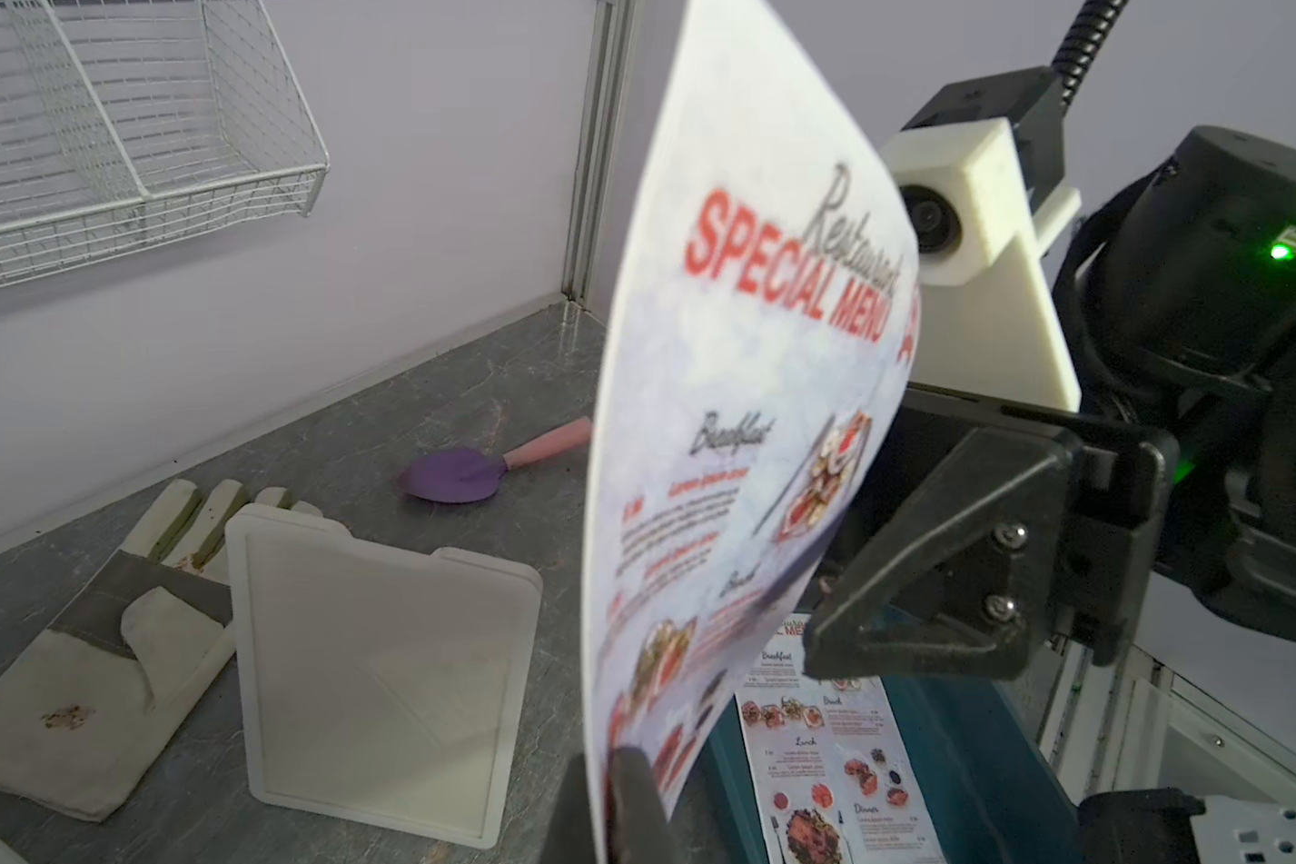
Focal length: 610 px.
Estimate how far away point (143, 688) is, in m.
0.447
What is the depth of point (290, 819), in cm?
41.1
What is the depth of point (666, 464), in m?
0.076
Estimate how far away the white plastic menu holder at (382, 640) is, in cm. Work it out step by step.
True size ≈ 16.6 cm
Edge pixels: (237, 647), (519, 708)
Apparent size = sqrt((519 - 237)^2 + (708 - 647)^2) = 289 px
Distance from the camera = focal length * true size / apparent size = 610 * 16.6 / 289 = 35.0 cm
